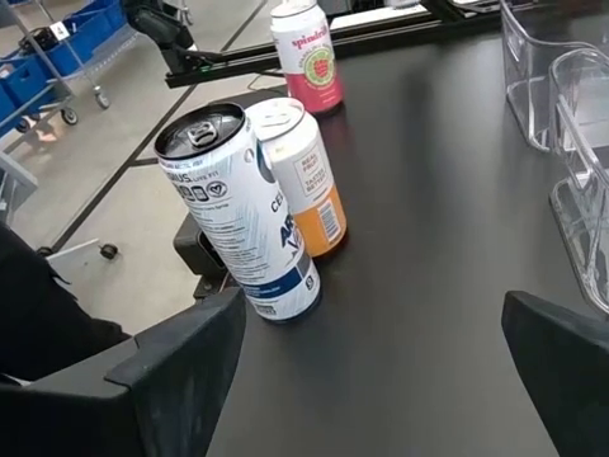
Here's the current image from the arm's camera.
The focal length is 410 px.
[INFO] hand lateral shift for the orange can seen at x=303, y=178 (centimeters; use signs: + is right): -3
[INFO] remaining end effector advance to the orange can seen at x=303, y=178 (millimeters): 201
